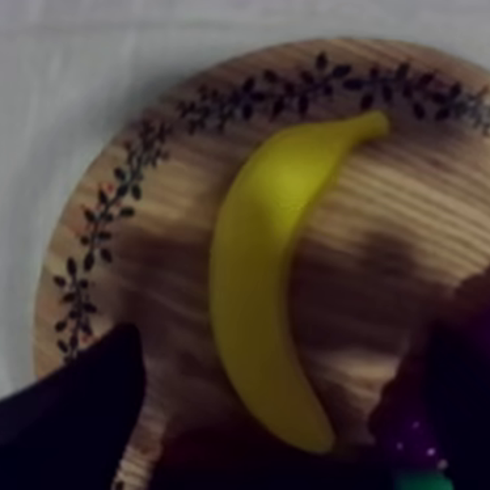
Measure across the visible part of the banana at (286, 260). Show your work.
Real size ~ 12.5 cm
Edge pixels: (259, 421), (310, 123)
Size in the image = sqrt((310 - 259)**2 + (421 - 123)**2) = 302 px
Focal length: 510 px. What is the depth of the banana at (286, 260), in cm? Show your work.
Distance = focal length * real size / size in the image = 510 * 12.5 / 302 = 21.1 cm
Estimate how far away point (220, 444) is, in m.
0.225
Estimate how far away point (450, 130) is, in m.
0.210
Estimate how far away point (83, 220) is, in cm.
22.3
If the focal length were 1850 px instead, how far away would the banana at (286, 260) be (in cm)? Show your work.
Distance = focal length * real size / size in the image = 1850 * 12.5 / 302 = 76.6 cm
